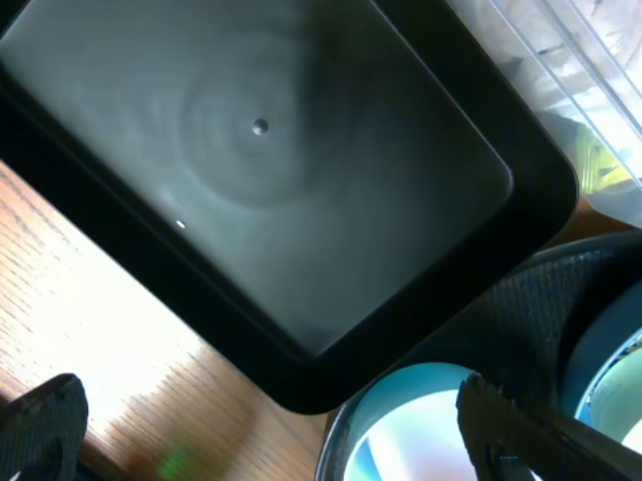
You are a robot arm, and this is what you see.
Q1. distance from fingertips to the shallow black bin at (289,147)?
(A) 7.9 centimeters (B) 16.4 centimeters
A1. B

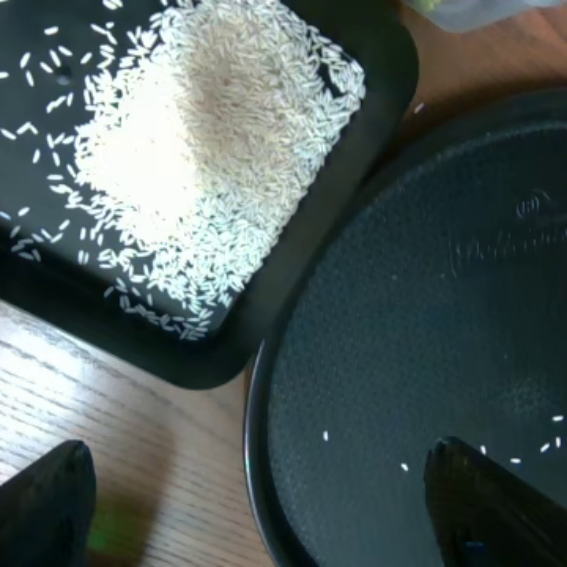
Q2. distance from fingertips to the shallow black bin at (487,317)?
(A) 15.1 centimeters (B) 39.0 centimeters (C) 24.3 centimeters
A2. C

